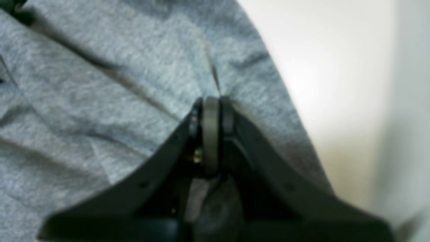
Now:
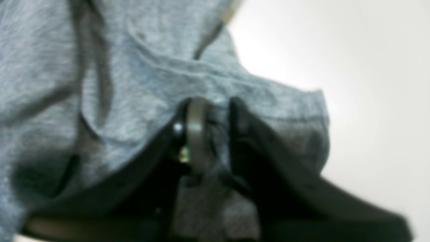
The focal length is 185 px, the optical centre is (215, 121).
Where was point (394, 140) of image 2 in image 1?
out of view
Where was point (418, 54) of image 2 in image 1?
out of view
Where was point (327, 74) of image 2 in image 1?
out of view
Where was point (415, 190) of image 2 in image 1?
out of view
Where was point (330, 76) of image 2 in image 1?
out of view
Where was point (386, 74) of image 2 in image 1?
out of view
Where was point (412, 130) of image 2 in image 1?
out of view
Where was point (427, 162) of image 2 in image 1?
out of view
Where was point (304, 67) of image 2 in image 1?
out of view
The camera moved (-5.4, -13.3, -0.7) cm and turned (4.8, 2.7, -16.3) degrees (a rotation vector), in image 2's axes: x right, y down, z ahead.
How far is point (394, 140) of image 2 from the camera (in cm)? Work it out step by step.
In image 1: out of view, so can't triangulate
Depth ≈ 12.2 cm
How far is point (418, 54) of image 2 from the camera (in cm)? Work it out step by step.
In image 1: out of view, so can't triangulate
Depth ≈ 12.9 cm
